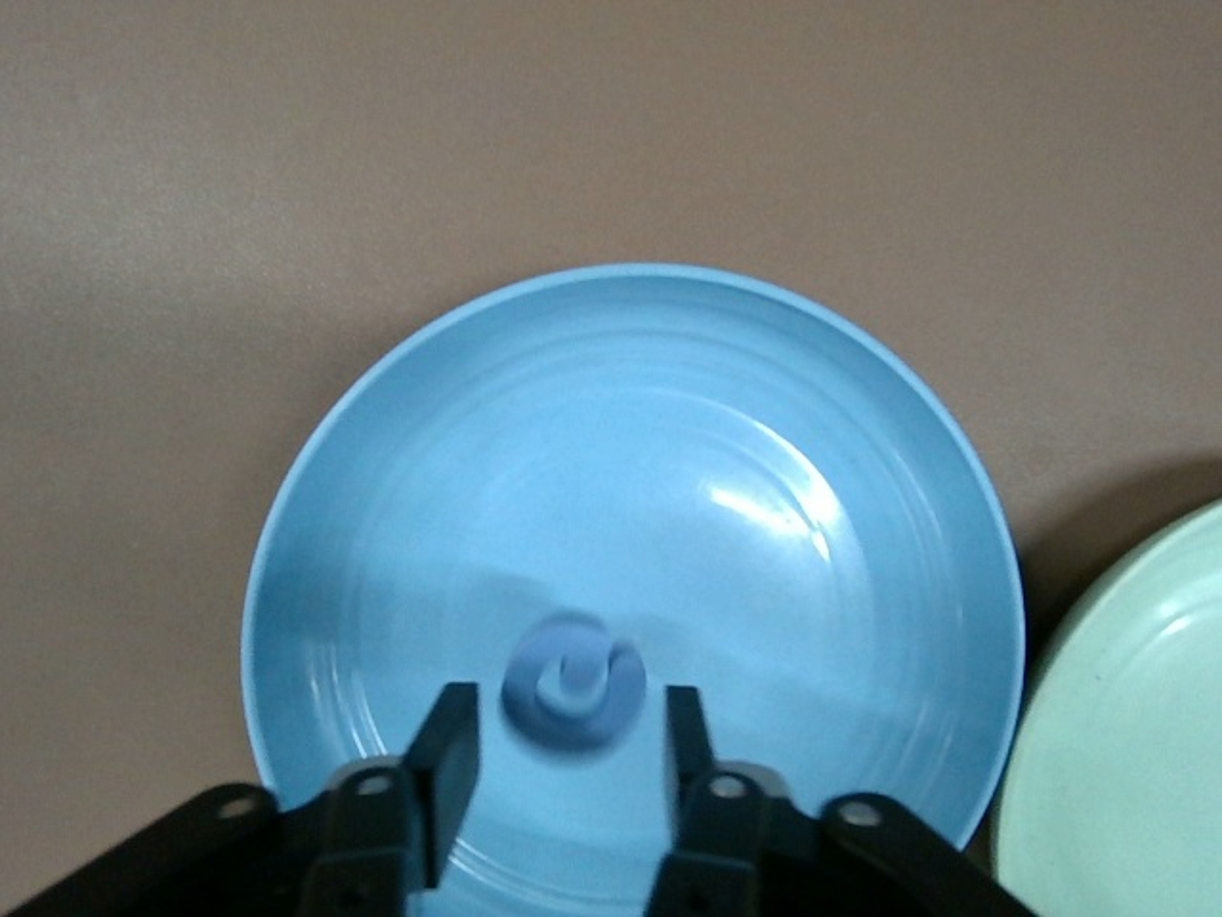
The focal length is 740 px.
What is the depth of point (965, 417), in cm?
21.1
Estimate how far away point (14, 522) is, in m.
0.198
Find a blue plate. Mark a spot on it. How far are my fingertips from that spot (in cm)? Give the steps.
Where the fingertips would meet: pixel (570, 746), depth ≈ 16.4 cm
Blue plate: pixel (659, 476), depth ≈ 20.1 cm
Forward = object depth - fingertip depth = 20.1 - 16.4 = 3.7 cm
Right of the fingertips ≈ 2.2 cm
Down from the fingertips ≈ -6.0 cm
Total distance = sqrt(forward^2 + right^2 + down^2) = sqrt(3.7^2 + 2.2^2 + (-6.0)^2) = 7.4 cm
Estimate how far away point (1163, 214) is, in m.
0.211
